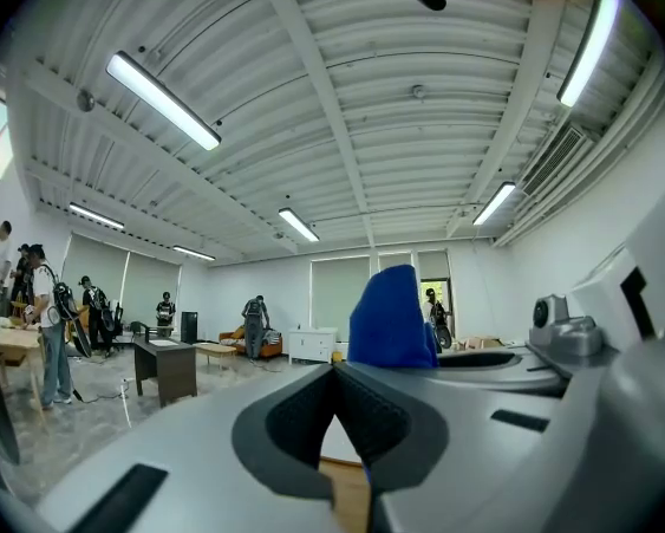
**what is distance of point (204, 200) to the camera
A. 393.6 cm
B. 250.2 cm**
B

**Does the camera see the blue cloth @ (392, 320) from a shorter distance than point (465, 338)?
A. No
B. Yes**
B

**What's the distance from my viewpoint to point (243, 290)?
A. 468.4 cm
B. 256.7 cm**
A

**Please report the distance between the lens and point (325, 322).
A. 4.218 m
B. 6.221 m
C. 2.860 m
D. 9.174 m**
A

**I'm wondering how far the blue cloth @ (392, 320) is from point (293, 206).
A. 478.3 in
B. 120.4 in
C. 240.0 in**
B

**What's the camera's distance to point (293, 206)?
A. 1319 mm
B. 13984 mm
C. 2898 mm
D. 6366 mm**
C

